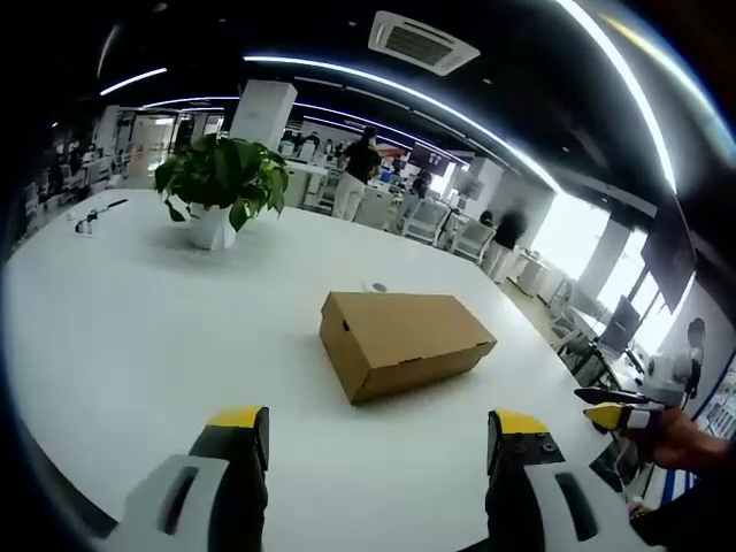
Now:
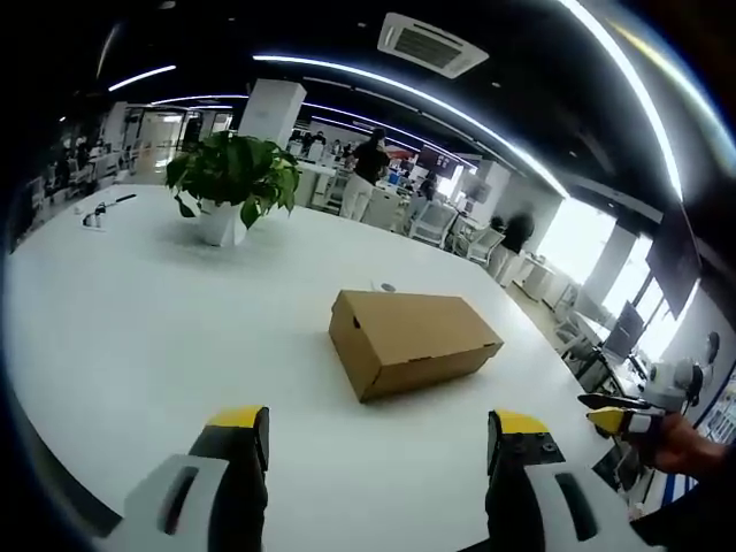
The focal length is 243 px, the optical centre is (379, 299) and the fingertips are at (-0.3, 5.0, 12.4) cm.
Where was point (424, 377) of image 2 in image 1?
[415, 379]
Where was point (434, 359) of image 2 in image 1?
[424, 360]
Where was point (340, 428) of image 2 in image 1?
[332, 431]
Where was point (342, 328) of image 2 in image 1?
[331, 331]
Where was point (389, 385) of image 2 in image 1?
[378, 388]
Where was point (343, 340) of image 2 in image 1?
[333, 343]
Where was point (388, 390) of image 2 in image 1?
[377, 392]
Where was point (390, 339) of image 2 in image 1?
[380, 341]
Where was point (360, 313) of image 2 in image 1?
[349, 315]
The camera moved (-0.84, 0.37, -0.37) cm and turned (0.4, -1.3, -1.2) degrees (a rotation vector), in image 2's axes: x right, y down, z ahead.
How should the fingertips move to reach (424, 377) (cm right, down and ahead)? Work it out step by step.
Match in image 1: (415, 379)
Lens distortion: small
Without the rotation = (415, 379) rotated by (-0.4, 1.3, 1.2) degrees = (419, 382)
Parallax in x = 419 - 424 = -5 px, too small to triangulate
Estimated depth: about 36.2 cm
Right of the camera: about 7.2 cm
Down from the camera: about 12.3 cm
Offset = (right, down, depth) - fingertips = (7.2, 12.3, 36.2) - (-0.3, 5.0, 12.4) = (7.5, 7.3, 23.8) cm
If I closed now, would that point be between the fingertips? no
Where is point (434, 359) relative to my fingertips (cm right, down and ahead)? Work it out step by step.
Match in image 1: (424, 360)
Lens distortion: small
Without the rotation = (424, 360) rotated by (-0.4, 1.3, 1.2) degrees = (428, 363)
Parallax in x = 428 - 434 = -6 px, too small to triangulate
Estimated depth: about 32.8 cm
Right of the camera: about 7.7 cm
Down from the camera: about 8.5 cm
Offset = (right, down, depth) - fingertips = (7.7, 8.5, 32.8) - (-0.3, 5.0, 12.4) = (8.0, 3.5, 20.4) cm
If I closed now, would that point be between the fingertips? no
